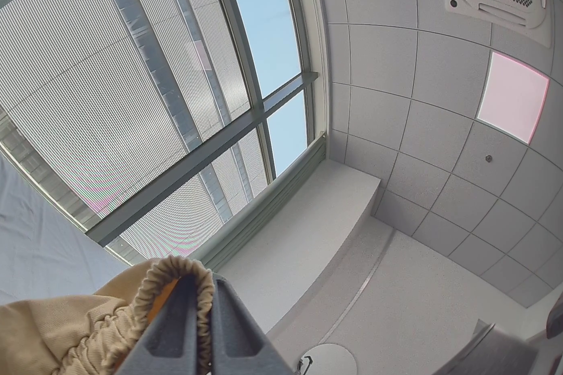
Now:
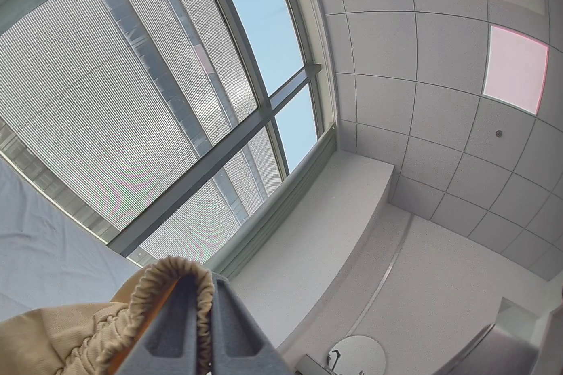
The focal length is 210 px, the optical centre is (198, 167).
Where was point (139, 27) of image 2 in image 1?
[141, 17]
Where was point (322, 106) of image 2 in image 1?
[315, 113]
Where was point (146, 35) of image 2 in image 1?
[148, 26]
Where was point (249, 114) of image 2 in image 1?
[241, 114]
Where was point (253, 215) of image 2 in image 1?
[236, 215]
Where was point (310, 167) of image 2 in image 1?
[297, 173]
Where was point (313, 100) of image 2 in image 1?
[306, 106]
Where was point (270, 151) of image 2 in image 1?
[259, 153]
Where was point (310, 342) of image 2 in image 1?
[282, 347]
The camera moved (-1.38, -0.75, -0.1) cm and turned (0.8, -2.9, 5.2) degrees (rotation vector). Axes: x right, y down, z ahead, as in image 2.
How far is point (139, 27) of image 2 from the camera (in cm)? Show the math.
In image 1: (141, 17)
Lens distortion: too large to triangulate
Depth ≈ 105.4 cm
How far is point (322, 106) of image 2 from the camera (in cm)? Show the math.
In image 1: (315, 113)
Lens distortion: too large to triangulate
Depth ≈ 231.2 cm
